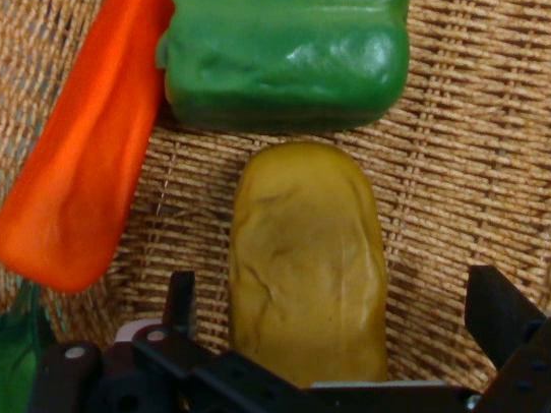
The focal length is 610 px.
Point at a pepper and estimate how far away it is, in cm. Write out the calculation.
Pixel: (285, 44)
Endpoints: (158, 53), (408, 53)
Span in pixels = 408 − 158 = 250 px
Actual span ≈ 8.5 cm
Distance = focal length × actual span ÷ span in pixels = 610 × 8.5 ÷ 250 = 20.7 cm
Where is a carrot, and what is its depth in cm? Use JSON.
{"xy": [79, 167], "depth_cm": 21.0}
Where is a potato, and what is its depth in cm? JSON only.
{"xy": [309, 257], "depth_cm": 18.4}
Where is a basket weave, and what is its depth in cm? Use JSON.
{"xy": [472, 156], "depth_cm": 23.0}
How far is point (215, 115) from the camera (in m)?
0.21
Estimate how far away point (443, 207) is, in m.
0.23
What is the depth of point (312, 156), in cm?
19.2
